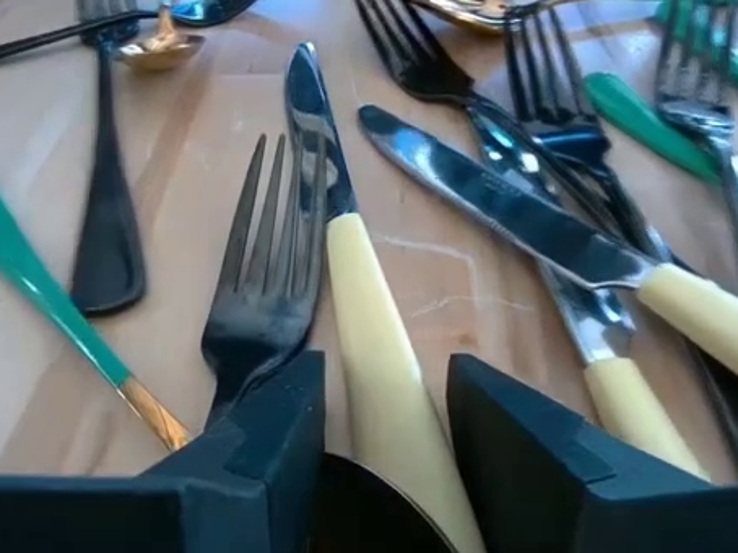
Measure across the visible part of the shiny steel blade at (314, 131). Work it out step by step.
Physical size ≈ 1.2 cm
Edge pixels: (291, 138), (333, 126)
Size in the image = √((333 − 291)² + (138 − 126)²) = 44 px
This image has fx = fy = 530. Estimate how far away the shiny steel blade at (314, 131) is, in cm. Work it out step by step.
Depth = focal length × physical size ÷ size in the image = 530 × 1.2 ÷ 44 = 14.5 cm
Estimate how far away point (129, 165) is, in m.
0.14
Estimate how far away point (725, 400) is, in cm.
9.7
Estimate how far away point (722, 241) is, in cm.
12.1
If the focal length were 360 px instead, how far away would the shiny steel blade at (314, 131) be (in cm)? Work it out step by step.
Depth = focal length × physical size ÷ size in the image = 360 × 1.2 ÷ 44 = 9.8 cm
